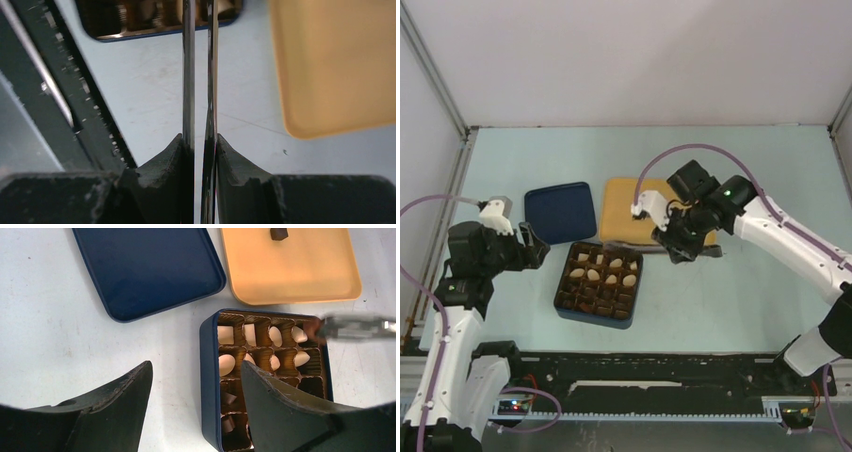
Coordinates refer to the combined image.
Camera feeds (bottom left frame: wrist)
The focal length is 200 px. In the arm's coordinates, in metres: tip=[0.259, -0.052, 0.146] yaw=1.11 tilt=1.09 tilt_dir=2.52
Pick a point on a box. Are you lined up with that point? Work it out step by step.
Box: pixel (208, 354)
Where the gripper would land if it went straight down: (168, 370)
Gap right in the picture ≈ 0.047 m
Gap up in the picture ≈ 0.019 m
Picture right, in the arm's axes = (cos(yaw), sin(yaw)) = (cos(1.11), sin(1.11)) = (0.445, 0.896)
Picture up, in the arm's axes = (-sin(yaw), cos(yaw)) = (-0.896, 0.445)
Move = gap right · picture right + gap up · picture up = 0.047 · (0.445, 0.896) + 0.019 · (-0.896, 0.445) = (0.004, 0.051) m
New position = tip + move = (0.259, -0.052) + (0.004, 0.051) = (0.263, -0.001) m
Length of the move = √(0.004² + 0.051²) = 0.051 m
Lined up (within 0.02 m)? 0.051 ≥ 0.02, so no
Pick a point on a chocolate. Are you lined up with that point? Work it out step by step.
Chocolate: pixel (310, 328)
Where the gripper would land if it went straight down: (168, 370)
Gap right in the picture ≈ 0.215 m
Gap up in the picture ≈ 0.064 m
Picture right, in the arm's axes = (cos(yaw), sin(yaw)) = (cos(1.11), sin(1.11)) = (0.445, 0.896)
Picture up, in the arm's axes = (-sin(yaw), cos(yaw)) = (-0.896, 0.445)
Move = gap right · picture right + gap up · picture up = 0.215 · (0.445, 0.896) + 0.064 · (-0.896, 0.445) = (0.038, 0.221) m
New position = tip + move = (0.259, -0.052) + (0.038, 0.221) = (0.297, 0.169) m
Length of the move = √(0.038² + 0.221²) = 0.224 m
Lined up (within 0.02 m)? 0.224 ≥ 0.02, so no
